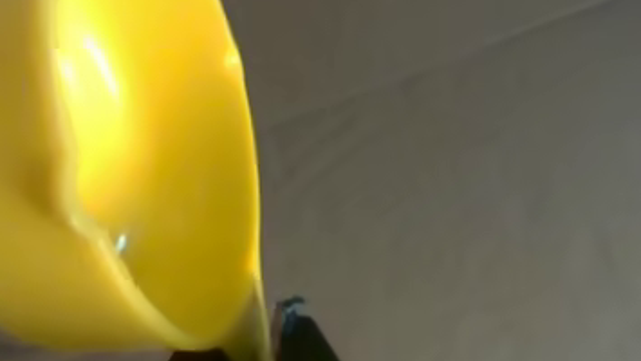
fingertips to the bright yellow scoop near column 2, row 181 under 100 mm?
yes
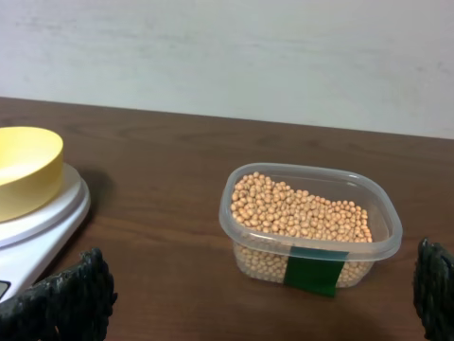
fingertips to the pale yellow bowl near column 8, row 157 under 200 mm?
no
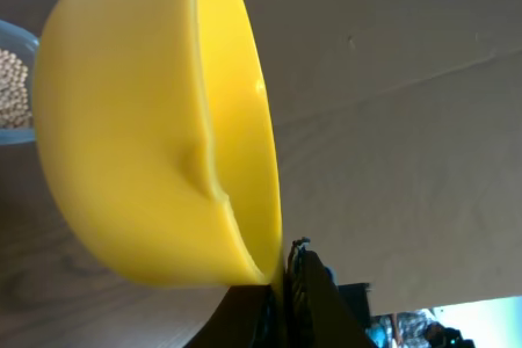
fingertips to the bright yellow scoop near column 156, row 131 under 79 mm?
yes
